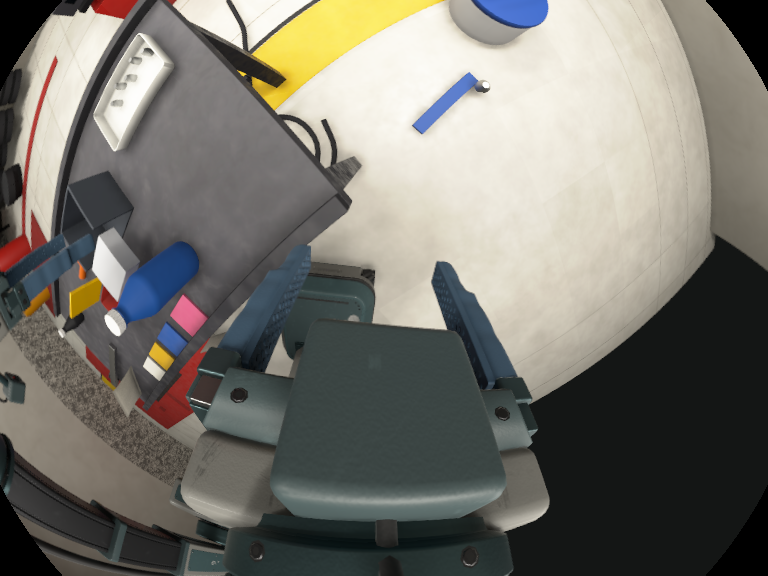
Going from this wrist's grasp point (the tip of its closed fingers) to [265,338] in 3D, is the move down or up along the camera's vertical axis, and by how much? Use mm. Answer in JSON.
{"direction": "down", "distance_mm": 35}

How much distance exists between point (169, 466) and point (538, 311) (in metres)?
5.372

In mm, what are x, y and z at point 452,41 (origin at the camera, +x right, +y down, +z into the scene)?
(306, -1100, 760)

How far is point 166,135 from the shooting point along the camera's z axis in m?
0.287

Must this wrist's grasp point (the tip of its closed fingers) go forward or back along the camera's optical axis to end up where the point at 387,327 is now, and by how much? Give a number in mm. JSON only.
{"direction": "back", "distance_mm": 117}

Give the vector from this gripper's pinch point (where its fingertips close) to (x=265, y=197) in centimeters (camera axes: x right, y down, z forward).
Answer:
(-18.1, -12.8, 19.9)

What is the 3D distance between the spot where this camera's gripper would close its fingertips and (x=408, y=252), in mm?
1162

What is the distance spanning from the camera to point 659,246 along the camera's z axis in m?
1.267

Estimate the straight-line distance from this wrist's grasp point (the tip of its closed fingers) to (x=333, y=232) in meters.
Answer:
1.134

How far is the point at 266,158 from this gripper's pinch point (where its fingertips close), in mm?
301

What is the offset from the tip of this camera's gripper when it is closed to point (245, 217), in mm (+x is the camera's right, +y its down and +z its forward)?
(-224, -102, 214)

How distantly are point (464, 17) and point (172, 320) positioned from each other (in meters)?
1.488

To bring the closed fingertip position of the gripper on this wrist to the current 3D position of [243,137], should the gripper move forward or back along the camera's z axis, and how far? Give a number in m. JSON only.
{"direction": "forward", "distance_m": 0.145}

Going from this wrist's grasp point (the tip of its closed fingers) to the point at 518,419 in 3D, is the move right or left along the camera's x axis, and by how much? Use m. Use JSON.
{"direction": "right", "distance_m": 0.043}

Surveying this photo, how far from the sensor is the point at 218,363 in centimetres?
6.7

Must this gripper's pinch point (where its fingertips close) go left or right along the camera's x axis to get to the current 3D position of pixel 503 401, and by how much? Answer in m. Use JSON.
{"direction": "right", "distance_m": 0.040}

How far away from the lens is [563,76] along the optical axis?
2.577 ft

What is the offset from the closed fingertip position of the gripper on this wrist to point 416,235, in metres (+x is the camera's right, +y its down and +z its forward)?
(0.168, -0.244, 1.096)

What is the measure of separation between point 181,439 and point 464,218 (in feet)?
16.242

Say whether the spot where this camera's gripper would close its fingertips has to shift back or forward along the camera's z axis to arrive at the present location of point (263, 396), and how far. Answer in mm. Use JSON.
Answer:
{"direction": "back", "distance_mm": 114}
